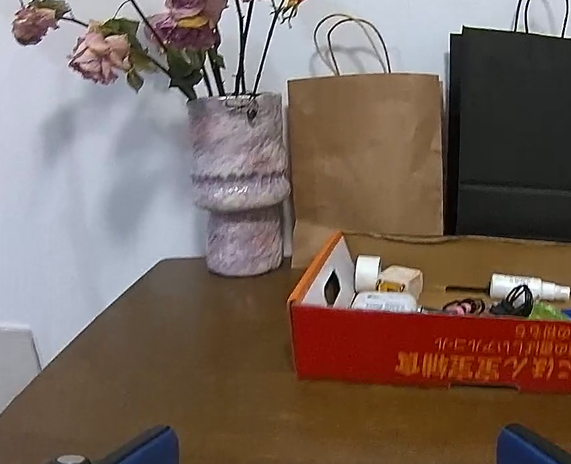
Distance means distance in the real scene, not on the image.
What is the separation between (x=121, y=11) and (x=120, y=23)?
0.502 ft

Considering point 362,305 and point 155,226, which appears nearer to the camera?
point 362,305

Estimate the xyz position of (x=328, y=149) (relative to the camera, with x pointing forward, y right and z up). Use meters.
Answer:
(0.671, 0.056, 0.112)

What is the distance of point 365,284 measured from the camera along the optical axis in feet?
1.859

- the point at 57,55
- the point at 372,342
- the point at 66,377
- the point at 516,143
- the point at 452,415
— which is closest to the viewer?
the point at 452,415

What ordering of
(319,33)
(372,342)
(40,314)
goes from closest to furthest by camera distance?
(372,342), (319,33), (40,314)

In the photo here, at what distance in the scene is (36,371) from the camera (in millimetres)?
936

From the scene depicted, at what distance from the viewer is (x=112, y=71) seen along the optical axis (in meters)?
0.537

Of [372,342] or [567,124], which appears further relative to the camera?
[567,124]

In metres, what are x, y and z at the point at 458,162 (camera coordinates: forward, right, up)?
(0.594, 0.212, 0.091)

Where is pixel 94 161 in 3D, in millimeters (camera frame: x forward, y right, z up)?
(798, -323, 126)

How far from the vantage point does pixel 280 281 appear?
64.9cm

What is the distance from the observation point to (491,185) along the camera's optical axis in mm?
585

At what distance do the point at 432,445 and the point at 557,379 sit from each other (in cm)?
13.0

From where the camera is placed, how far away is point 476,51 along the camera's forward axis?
0.555 meters

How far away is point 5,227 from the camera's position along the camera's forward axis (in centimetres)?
86.4

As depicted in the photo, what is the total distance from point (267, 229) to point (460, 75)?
0.322 m

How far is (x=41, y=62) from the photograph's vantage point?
769mm

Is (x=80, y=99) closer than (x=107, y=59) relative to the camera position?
No

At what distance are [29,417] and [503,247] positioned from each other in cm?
53.9

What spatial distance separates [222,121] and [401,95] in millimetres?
232

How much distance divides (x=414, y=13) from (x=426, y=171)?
0.236 m

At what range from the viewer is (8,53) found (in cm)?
77.3
